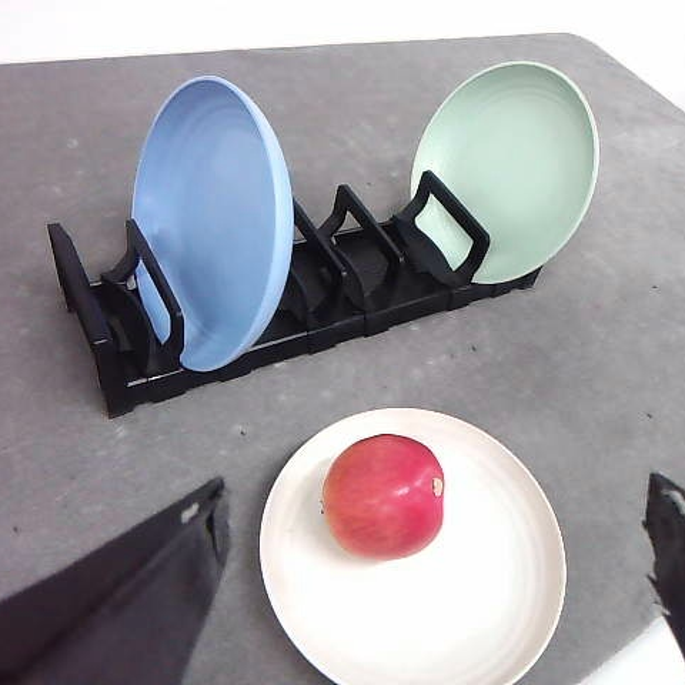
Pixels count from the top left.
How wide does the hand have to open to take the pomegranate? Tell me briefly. It measures about 7.5 cm.
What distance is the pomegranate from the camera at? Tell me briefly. 39.3 cm from the camera.
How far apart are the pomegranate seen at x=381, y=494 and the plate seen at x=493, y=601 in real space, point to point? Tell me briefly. My estimate is 11.4 cm.
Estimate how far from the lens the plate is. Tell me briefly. Roughly 43.3 cm from the viewpoint.
